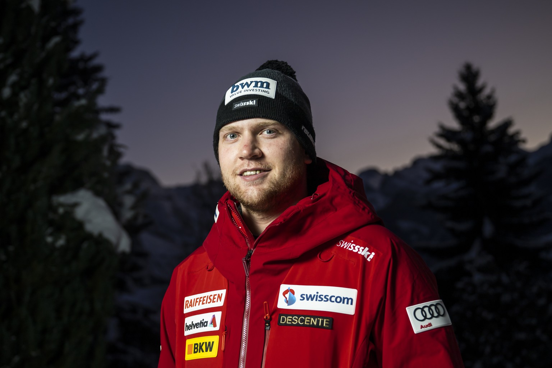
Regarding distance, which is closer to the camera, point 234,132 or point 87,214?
point 234,132

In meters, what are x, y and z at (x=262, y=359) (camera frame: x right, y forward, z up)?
(-0.06, 2.27, -0.81)

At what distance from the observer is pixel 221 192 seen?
25672 mm

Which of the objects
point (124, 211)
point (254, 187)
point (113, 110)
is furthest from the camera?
point (113, 110)

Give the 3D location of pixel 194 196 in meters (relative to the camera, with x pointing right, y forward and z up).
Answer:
(-4.13, 25.02, -0.63)

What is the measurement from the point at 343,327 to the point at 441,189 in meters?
21.3

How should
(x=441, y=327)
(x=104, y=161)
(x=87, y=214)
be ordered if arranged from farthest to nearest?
(x=104, y=161) → (x=87, y=214) → (x=441, y=327)

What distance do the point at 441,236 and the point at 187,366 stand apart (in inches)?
1888

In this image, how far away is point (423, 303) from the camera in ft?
7.16

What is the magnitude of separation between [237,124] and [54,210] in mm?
5412

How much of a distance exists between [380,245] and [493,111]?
20.1 metres

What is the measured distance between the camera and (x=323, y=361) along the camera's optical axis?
216 cm

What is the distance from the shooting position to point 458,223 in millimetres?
19500

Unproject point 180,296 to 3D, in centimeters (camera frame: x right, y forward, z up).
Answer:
(-56, 290, -67)

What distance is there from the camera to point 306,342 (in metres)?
2.21

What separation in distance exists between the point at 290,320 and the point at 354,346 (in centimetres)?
32

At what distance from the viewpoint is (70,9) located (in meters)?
16.6

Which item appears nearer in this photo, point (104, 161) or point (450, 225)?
point (104, 161)

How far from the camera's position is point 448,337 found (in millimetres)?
2162

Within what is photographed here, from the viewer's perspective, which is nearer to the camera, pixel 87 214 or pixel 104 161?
pixel 87 214

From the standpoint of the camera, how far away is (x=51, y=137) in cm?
745

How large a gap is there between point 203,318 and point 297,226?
2.46 ft

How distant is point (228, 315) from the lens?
2.45 metres
